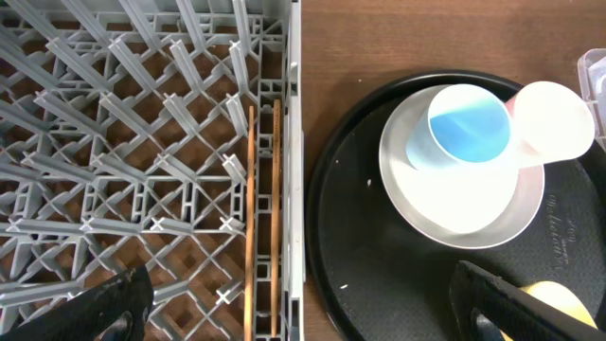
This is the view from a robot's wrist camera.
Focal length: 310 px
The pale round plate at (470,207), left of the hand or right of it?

Right.

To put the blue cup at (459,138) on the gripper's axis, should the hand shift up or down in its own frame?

Down.

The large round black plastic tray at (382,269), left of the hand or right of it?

Right.

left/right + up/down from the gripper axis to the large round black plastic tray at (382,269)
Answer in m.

Right: 0.083 m / down: 0.164 m.

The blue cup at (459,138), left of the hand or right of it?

Right.

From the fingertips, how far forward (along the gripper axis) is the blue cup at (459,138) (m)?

0.223 m.

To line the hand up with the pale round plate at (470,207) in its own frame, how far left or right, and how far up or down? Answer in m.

Right: 0.187 m / down: 0.117 m.

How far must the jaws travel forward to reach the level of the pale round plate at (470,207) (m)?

0.221 m.

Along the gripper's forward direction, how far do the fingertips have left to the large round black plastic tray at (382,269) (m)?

0.175 m.

